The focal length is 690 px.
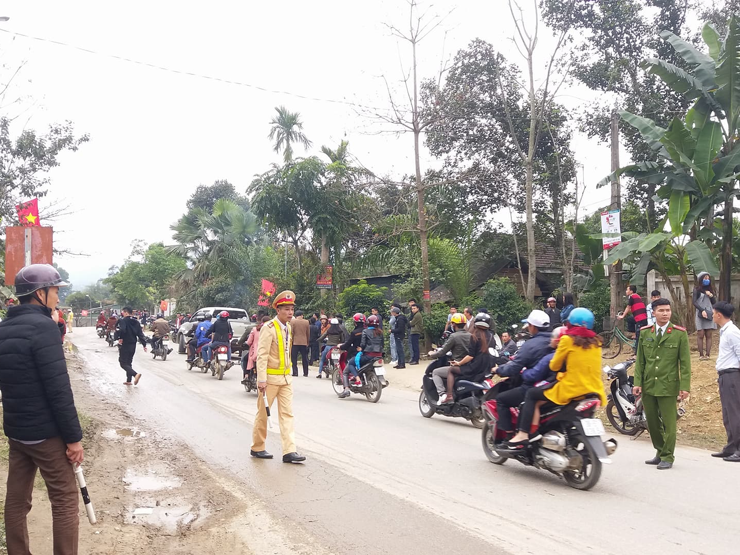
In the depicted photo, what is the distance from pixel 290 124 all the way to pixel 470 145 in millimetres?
13552

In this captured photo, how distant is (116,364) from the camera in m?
23.3

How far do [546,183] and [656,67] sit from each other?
425 inches

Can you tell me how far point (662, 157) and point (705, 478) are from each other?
12.5 meters

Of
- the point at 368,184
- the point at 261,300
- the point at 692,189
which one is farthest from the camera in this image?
the point at 261,300

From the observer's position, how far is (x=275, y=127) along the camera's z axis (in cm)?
3785

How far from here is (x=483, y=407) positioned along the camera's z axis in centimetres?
810

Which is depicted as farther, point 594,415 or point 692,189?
point 692,189

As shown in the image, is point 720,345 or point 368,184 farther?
point 368,184

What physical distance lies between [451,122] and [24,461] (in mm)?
23341

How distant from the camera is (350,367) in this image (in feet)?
45.7

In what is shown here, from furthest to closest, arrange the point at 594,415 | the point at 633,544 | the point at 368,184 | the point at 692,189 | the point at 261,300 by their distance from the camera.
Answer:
the point at 261,300, the point at 368,184, the point at 692,189, the point at 594,415, the point at 633,544

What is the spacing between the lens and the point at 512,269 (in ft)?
98.4

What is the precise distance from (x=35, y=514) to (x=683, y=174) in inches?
615

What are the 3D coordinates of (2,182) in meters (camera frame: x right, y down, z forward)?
(-10.15, -2.63, 18.81)

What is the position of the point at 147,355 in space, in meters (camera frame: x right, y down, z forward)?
(-9.15, 3.20, 28.06)

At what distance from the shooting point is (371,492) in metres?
6.56

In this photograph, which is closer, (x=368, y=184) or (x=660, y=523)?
(x=660, y=523)

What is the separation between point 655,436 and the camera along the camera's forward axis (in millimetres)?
7857

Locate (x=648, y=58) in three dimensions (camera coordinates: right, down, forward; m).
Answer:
(6.85, -5.37, 16.92)

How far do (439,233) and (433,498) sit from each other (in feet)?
74.1

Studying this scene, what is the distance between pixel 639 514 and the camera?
19.2 ft

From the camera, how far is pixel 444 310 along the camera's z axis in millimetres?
23389
